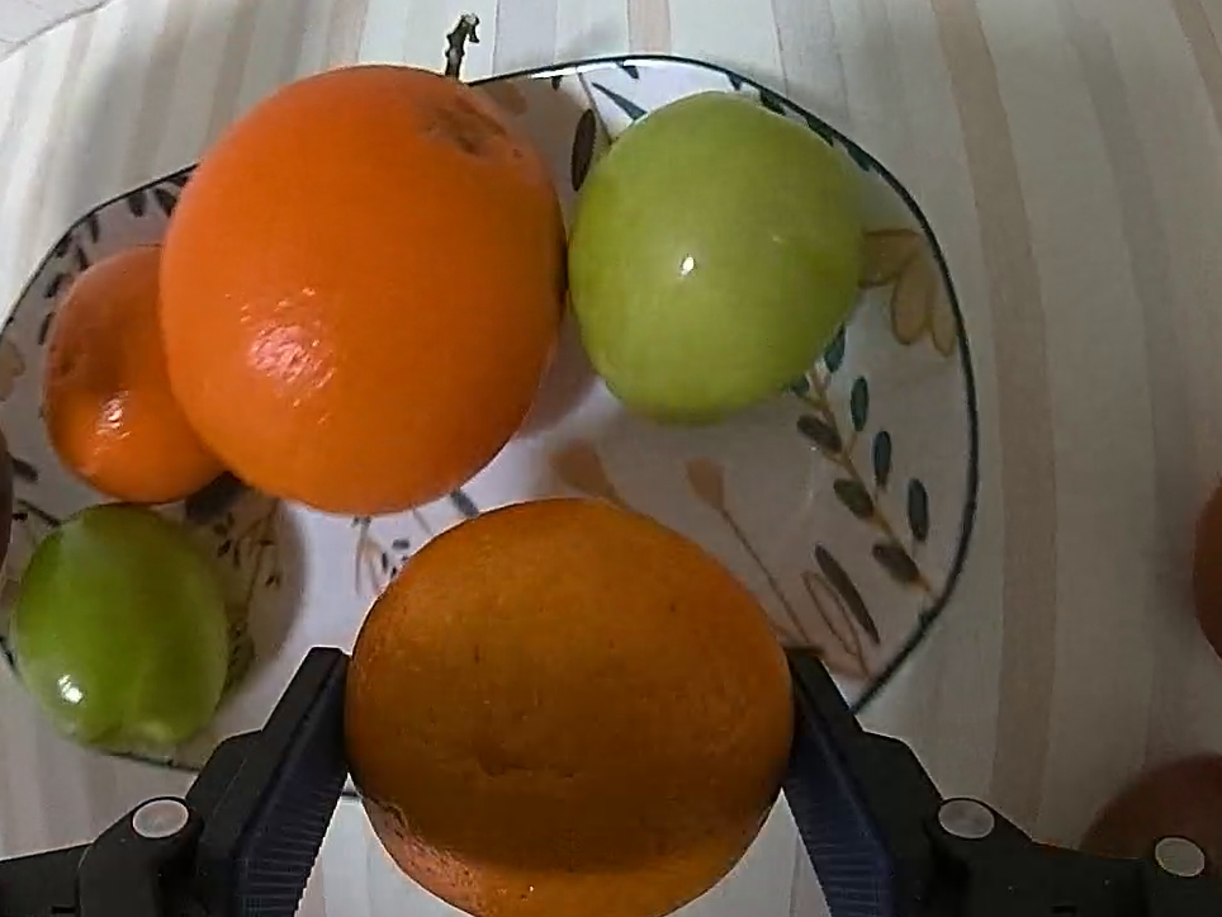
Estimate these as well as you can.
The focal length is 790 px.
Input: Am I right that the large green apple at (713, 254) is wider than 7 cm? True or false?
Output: false
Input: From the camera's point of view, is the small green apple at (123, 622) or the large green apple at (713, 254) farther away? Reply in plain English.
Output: Of the large green apple at (713, 254) and the small green apple at (123, 622), the camera is farther from the small green apple.
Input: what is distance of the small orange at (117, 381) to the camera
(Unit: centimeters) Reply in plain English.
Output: Looking through the camera, the small orange at (117, 381) is about 15.1 cm away.
